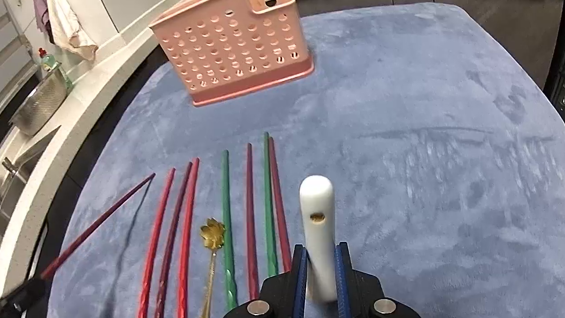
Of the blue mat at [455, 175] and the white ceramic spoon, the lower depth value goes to the white ceramic spoon.
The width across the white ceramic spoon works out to 1.3 cm.
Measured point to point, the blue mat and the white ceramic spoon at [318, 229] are 16.2 cm apart.
